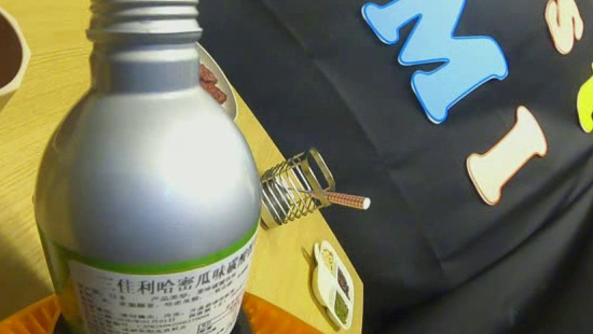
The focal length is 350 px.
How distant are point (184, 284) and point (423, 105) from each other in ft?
2.535

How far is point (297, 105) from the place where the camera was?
77.1cm

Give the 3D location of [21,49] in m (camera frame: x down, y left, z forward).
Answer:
(-0.062, 0.116, 0.112)

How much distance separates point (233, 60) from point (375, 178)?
439 millimetres

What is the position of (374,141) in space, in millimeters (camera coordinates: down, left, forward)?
(-62, -180, 786)

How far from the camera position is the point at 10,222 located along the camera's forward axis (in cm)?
16.9

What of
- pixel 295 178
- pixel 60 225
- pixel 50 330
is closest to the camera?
pixel 60 225

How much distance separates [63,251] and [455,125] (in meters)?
0.833

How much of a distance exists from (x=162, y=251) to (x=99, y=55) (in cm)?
5.6

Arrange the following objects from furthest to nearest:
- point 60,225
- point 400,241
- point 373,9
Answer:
point 400,241 → point 373,9 → point 60,225

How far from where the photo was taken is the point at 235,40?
0.727m

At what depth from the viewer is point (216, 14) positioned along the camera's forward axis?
27.83 inches

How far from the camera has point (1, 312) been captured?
0.135 m

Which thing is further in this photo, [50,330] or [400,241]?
[400,241]

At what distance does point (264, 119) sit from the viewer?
30.82 inches

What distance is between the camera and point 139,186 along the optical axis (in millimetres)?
69

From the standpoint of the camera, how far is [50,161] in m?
0.070

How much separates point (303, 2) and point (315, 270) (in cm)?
60.2

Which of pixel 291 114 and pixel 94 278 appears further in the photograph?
pixel 291 114

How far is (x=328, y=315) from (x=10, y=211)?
1.555 ft

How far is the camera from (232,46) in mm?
733

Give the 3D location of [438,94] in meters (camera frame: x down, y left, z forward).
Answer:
(-0.176, -0.340, 0.751)

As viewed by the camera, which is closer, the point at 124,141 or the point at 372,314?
the point at 124,141
